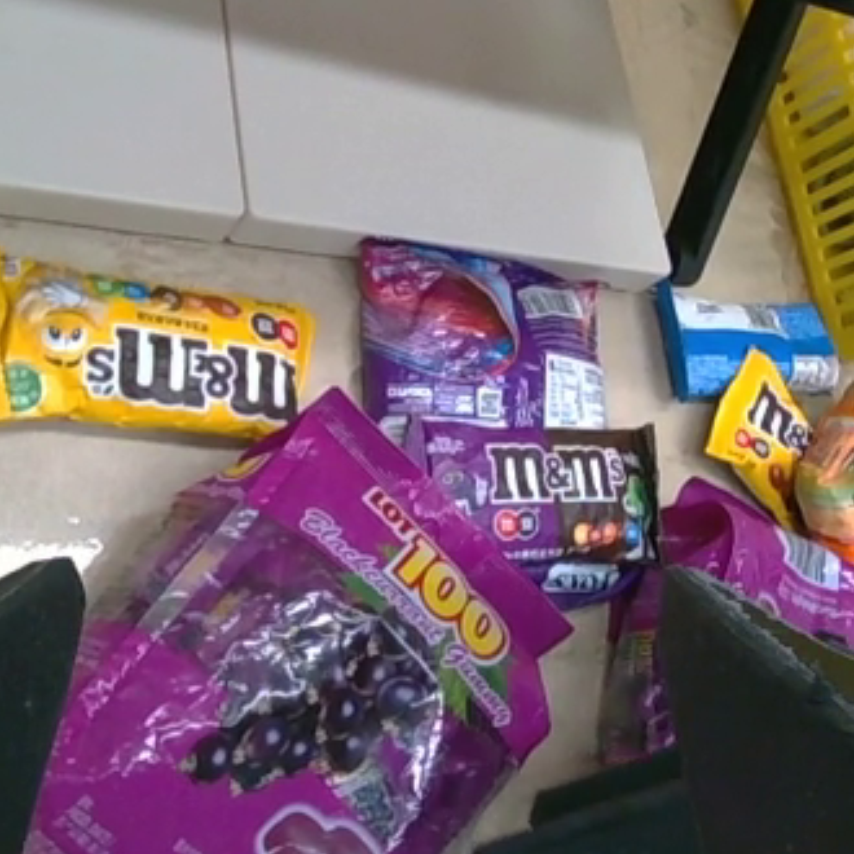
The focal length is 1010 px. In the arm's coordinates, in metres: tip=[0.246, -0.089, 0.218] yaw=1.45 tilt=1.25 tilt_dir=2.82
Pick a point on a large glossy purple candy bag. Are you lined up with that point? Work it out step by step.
Large glossy purple candy bag: at (304, 705)
Going straight down, the gripper lands at: (54, 682)
Gap right in the image ≈ 0.059 m
Gap up in the image ≈ -0.006 m
Image right, in the arm's axes = (cos(yaw), sin(yaw)) = (cos(1.45), sin(1.45)) = (0.121, 0.993)
Image up, in the arm's axes = (-sin(yaw), cos(yaw)) = (-0.993, 0.121)
Move = gap right × image right + gap up × image up = 0.059 × (0.121, 0.993) + (-0.006) × (-0.993, 0.121) = (0.013, 0.058) m
Target = tip + move = (0.246, -0.089) + (0.013, 0.058) = (0.259, -0.031) m
Length of the move = √(0.013² + 0.058²) = 0.059 m
Lined up (within 0.02 m)? 0.059 ≥ 0.02, so no
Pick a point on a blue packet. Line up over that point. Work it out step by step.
Blue packet: at (710, 340)
Going straight down, the gripper lands at: (54, 682)
Gap right in the image ≈ 0.307 m
Gap up in the image ≈ 0.188 m
Image right, in the arm's axes = (cos(yaw), sin(yaw)) = (cos(1.45), sin(1.45)) = (0.121, 0.993)
Image up, in the arm's axes = (-sin(yaw), cos(yaw)) = (-0.993, 0.121)
Move = gap right × image right + gap up × image up = 0.307 × (0.121, 0.993) + 0.188 × (-0.993, 0.121) = (-0.150, 0.328) m
Target = tip + move = (0.246, -0.089) + (-0.150, 0.328) = (0.096, 0.239) m
Length of the move = √((-0.150)² + 0.328²) = 0.361 m
Lined up to begin with (within 0.02 m)? 0.361 ≥ 0.02, so no
